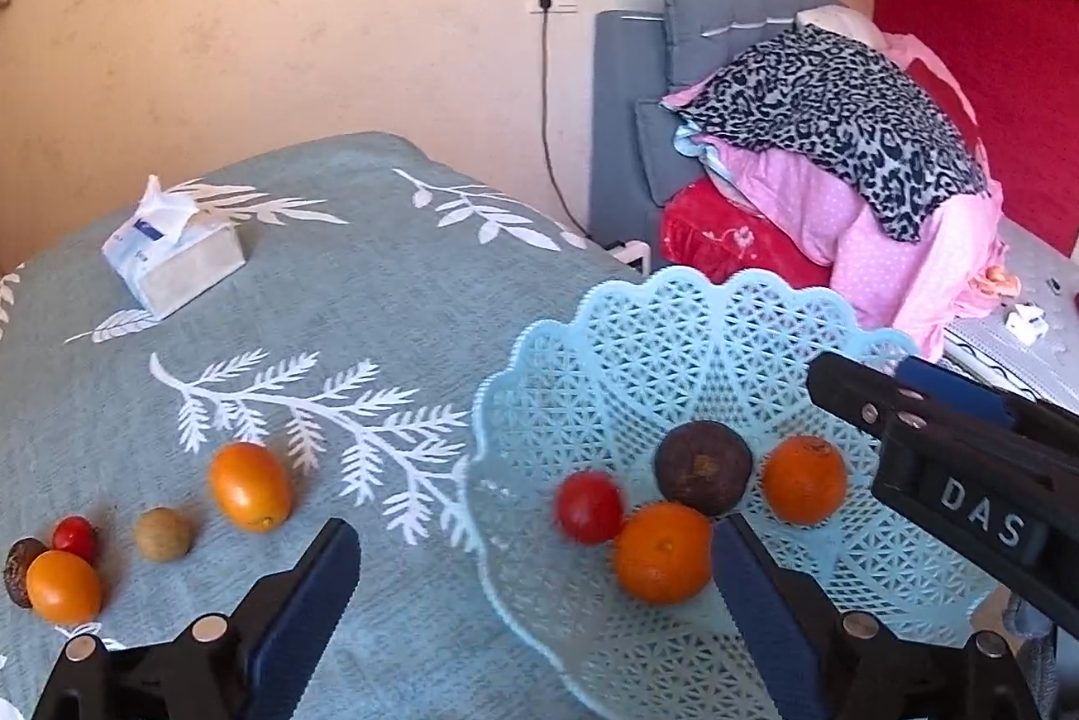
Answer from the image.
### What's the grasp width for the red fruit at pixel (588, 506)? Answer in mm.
27 mm

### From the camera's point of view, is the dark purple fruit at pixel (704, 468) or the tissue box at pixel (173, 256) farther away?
the tissue box

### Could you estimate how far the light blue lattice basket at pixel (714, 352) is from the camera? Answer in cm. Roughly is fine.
25 cm

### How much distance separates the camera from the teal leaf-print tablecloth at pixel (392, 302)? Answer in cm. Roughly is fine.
32 cm

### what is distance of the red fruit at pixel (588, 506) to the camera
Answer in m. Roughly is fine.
0.18 m

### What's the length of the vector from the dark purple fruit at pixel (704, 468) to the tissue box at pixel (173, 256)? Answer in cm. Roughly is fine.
37 cm

